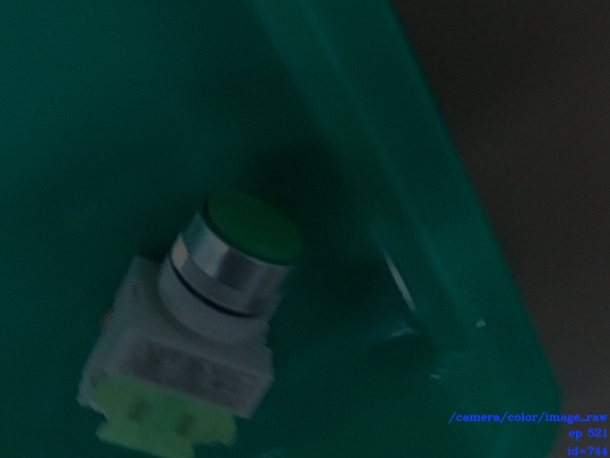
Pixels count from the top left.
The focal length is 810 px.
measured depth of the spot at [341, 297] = 21.7 centimetres.
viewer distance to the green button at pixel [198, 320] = 18.0 centimetres.
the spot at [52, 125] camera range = 18.2 centimetres.
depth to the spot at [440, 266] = 18.2 centimetres.
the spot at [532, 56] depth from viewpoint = 18.6 centimetres.
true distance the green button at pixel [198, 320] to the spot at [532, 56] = 9.8 centimetres.
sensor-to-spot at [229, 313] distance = 18.0 centimetres.
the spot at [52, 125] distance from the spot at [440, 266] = 9.4 centimetres.
